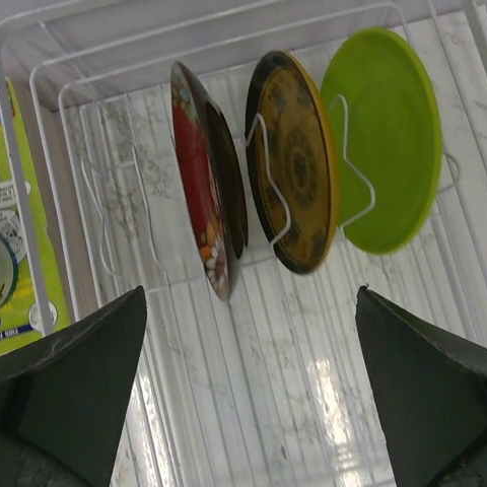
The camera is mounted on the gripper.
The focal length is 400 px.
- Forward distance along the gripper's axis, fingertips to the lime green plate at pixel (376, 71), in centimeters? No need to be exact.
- The forward distance from the fingertips along the gripper's axis to the lime green plate at pixel (376, 71) is 17 cm.
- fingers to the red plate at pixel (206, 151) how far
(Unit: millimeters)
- The separation between the fingertips and the red plate at pixel (206, 151) measures 88 mm.
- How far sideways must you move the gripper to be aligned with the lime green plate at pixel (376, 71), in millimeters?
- To be in line with the lime green plate at pixel (376, 71), the fingertips should slide 82 mm to the right.
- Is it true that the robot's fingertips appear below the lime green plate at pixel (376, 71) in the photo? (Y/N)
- Y.
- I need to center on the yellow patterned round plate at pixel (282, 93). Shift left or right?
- For alignment with the yellow patterned round plate at pixel (282, 93), the direction of travel is right.
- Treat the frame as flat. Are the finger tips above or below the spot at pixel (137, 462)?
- In the frame, the finger tips are above the spot at pixel (137, 462).
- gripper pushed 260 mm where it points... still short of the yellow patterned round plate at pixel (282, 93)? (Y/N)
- N
